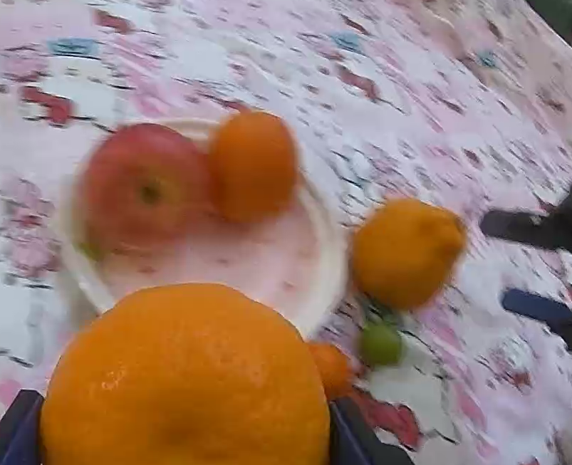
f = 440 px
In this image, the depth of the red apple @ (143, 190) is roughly 0.238 m.
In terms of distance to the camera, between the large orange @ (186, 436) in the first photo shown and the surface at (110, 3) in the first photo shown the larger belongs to the surface at (110, 3) in the first photo shown.
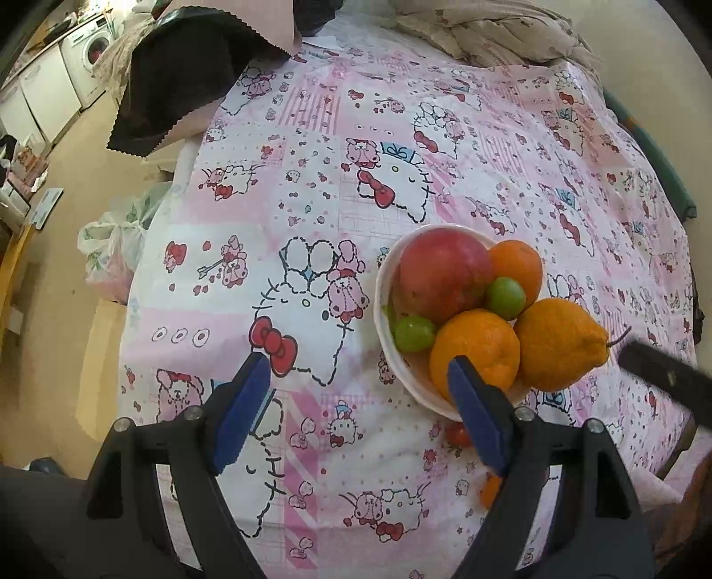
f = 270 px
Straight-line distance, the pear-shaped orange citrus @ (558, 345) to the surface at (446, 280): 0.110 m.
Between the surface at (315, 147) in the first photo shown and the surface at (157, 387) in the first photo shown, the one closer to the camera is the surface at (157, 387) in the first photo shown.
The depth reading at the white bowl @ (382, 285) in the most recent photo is 0.235 m.
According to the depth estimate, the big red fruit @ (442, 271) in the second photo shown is 0.196 m from the camera.
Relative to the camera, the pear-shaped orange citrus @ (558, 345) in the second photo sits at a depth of 0.173 m.
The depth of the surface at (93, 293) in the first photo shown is 0.233 m.
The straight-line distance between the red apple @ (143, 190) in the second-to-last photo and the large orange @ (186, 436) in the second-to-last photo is 0.180 m.
